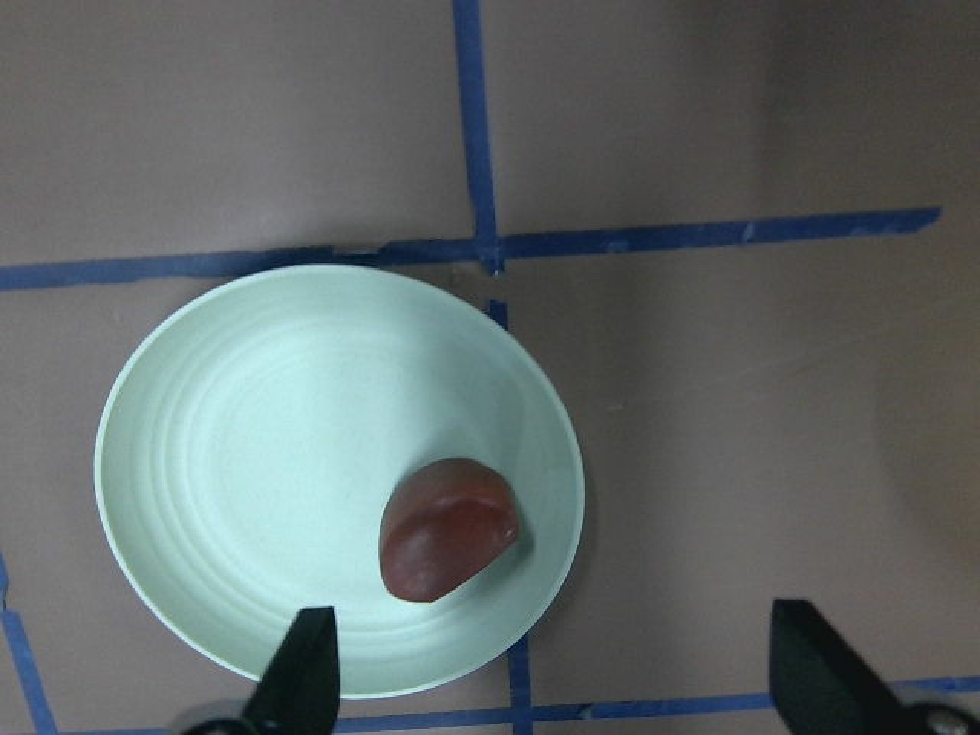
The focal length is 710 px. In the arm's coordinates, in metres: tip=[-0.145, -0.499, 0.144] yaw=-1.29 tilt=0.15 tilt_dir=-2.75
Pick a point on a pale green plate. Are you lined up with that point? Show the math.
Pale green plate: at (267, 420)
Where the gripper would land: (518, 415)
Error right in the picture ≈ -0.109 m
Error up in the picture ≈ -0.001 m
Picture right, in the arm's axes = (cos(yaw), sin(yaw)) = (cos(-1.29), sin(-1.29)) = (0.277, -0.961)
Picture up, in the arm's axes = (-sin(yaw), cos(yaw)) = (0.961, 0.277)
Move = error right × picture right + error up × picture up = -0.109 × (0.277, -0.961) + (-0.001) × (0.961, 0.277) = (-0.031, 0.104) m
Target = tip + move = (-0.145, -0.499) + (-0.031, 0.104) = (-0.176, -0.395) m
Distance to move = √((-0.031)² + 0.104²) = 0.109 m
Lined up (within 0.02 m)? 0.109 ≥ 0.02, so no
